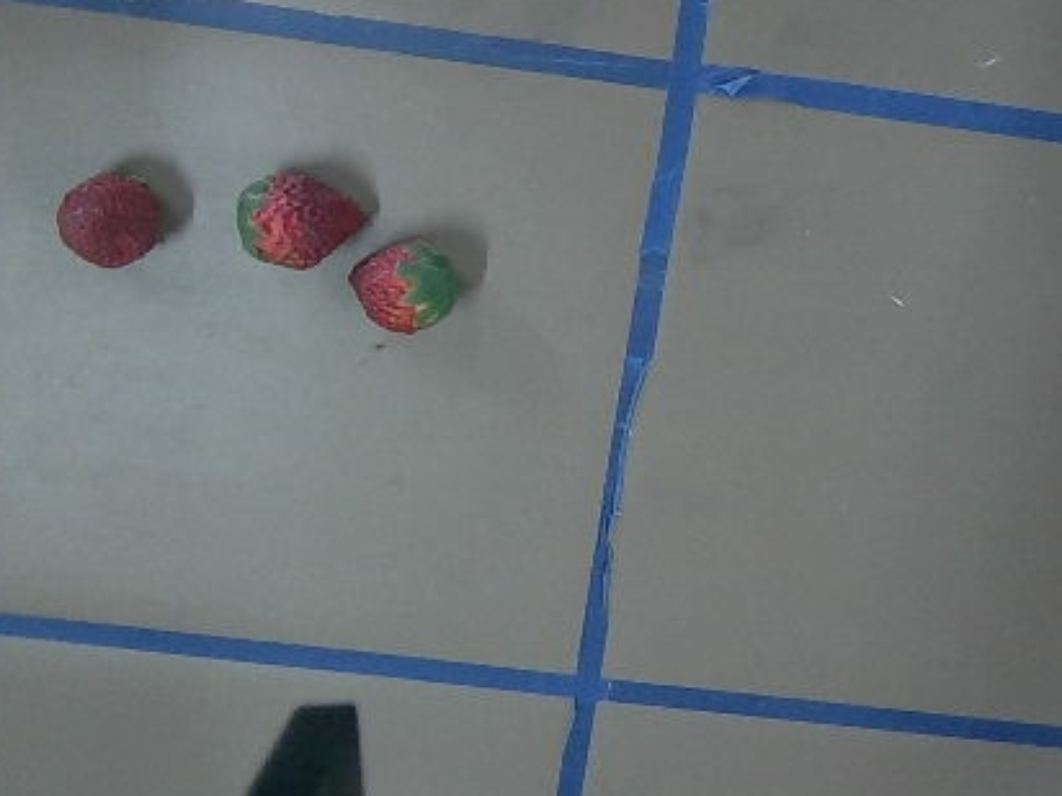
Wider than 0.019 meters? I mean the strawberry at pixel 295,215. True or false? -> True.
